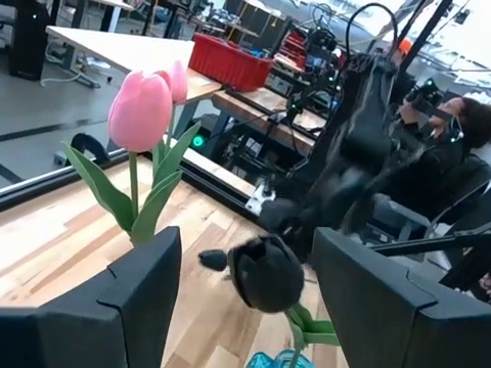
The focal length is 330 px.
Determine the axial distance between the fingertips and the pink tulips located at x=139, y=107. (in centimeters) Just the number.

8.0

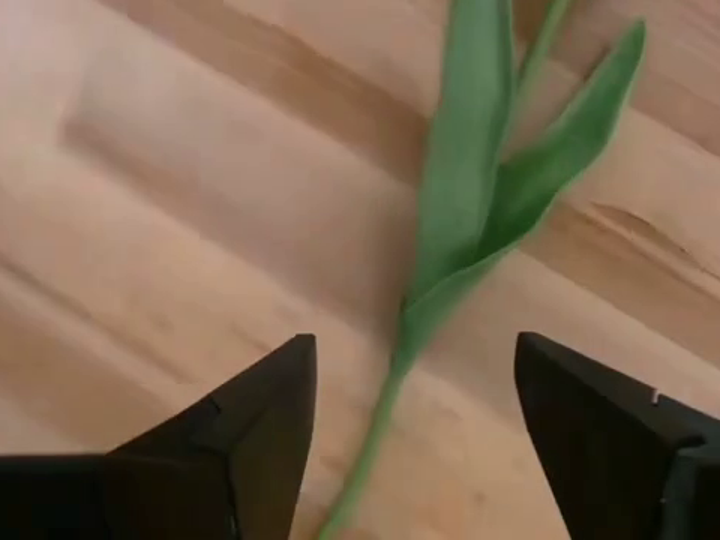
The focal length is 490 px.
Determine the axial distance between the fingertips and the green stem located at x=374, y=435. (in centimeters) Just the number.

2.7

